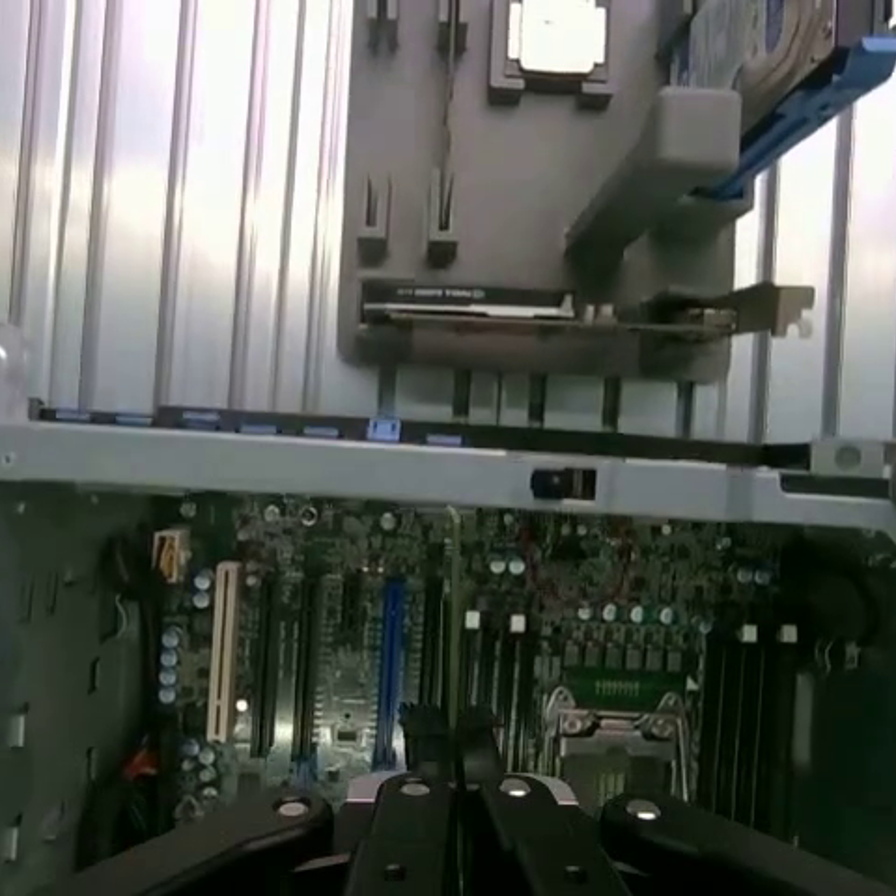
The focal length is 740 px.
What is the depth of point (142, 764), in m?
0.33
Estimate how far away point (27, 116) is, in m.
0.39
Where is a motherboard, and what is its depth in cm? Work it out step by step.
Position in the image: (322, 616)
Opposite edges: (158, 659), (794, 638)
Span in pixels = sqrt((794 - 158)^2 + (659 - 638)^2) = 636 px
Physical span ≈ 31.1 cm
Depth = focal length * physical span / span in pixels = 740 * 31.1 / 636 = 36.2 cm
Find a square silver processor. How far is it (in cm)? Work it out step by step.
Position in the image: (557, 36)
Opposite edges: (508, 38), (605, 38)
Span in pixels = 605 - 508 = 97 px
Physical span ≈ 5.0 cm
Depth = focal length * physical span / span in pixels = 740 * 5.0 / 97 = 38.1 cm
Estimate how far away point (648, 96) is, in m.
0.39
